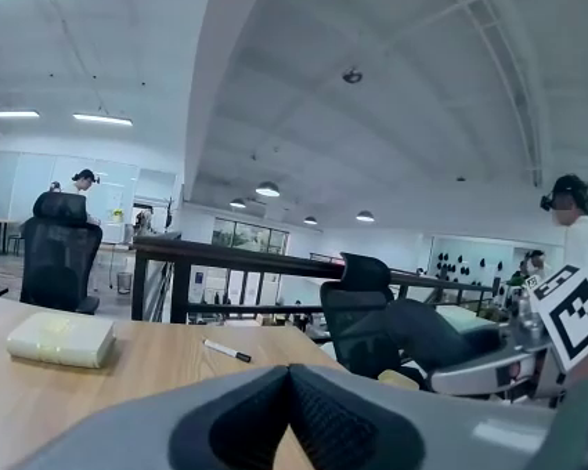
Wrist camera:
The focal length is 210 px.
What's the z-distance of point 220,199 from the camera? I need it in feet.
20.3 feet

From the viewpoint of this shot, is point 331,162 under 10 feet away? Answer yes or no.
no

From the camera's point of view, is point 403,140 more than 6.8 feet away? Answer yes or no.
yes

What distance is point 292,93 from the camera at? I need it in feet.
9.7 feet

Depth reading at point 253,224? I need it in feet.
21.9 feet

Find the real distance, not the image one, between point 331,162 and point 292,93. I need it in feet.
6.8 feet

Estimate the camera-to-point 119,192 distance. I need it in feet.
11.5 feet

